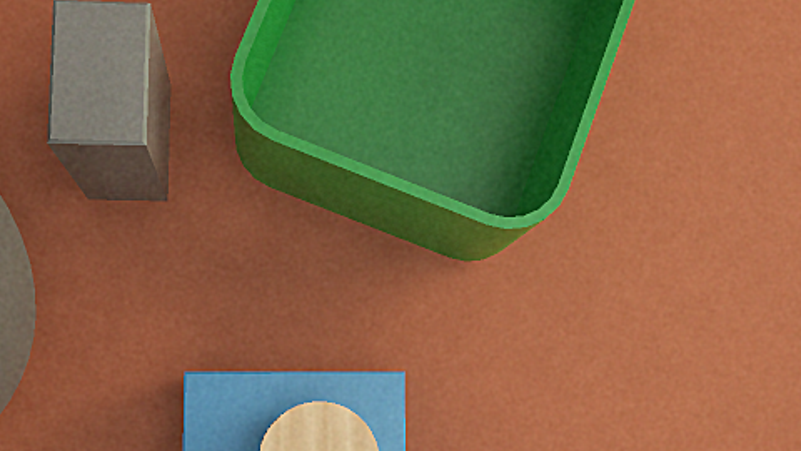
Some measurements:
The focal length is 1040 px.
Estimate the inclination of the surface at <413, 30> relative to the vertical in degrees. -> 90
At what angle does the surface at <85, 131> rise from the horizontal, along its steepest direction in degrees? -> 1
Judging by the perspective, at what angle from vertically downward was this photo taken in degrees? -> 14
